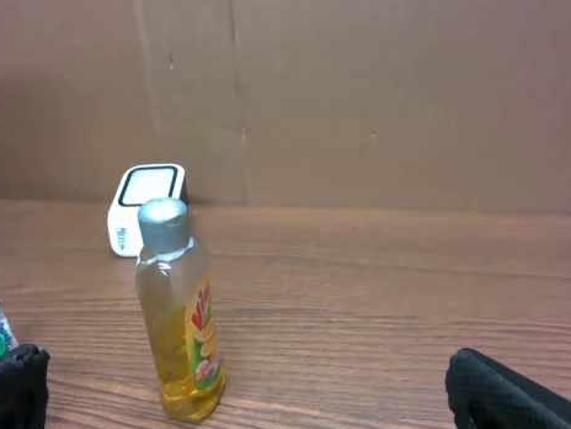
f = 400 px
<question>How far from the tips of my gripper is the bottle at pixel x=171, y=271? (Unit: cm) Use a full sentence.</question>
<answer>Right now, the bottle at pixel x=171, y=271 is 16 cm from the gripper tips.</answer>
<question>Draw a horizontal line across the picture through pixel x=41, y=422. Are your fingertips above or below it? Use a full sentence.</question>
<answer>In the picture, the fingertips are above pixel x=41, y=422.</answer>
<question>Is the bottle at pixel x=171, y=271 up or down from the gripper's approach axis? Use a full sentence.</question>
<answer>For pointing at the bottle at pixel x=171, y=271, the required vertical shift in the tool frame is down.</answer>
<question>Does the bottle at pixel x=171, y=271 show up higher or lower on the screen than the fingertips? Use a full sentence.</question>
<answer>The bottle at pixel x=171, y=271 is higher in the camera image.</answer>
